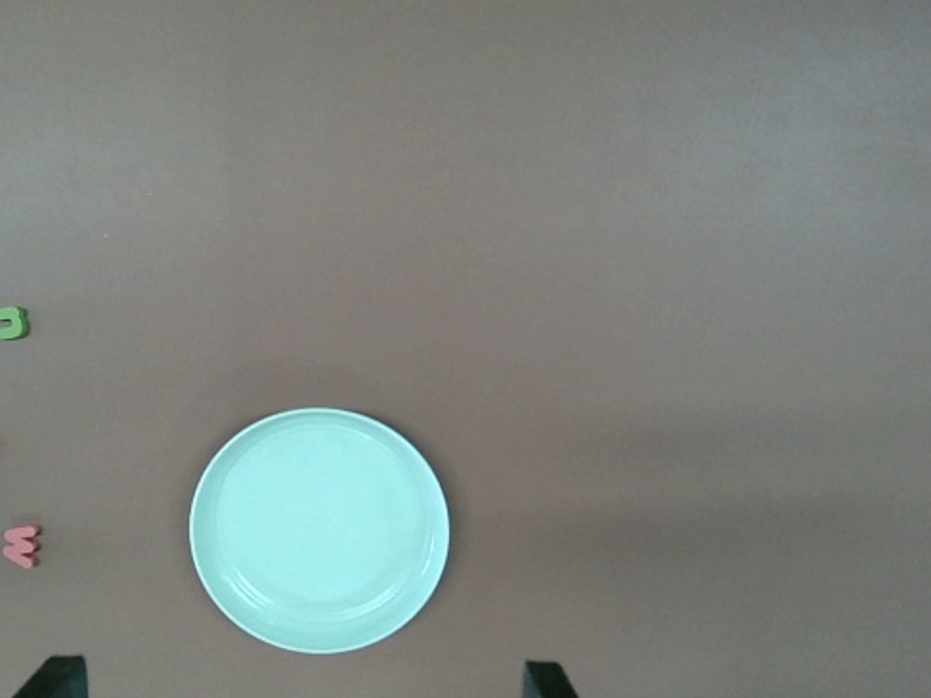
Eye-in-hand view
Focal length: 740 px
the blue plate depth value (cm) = 58
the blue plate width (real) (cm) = 20
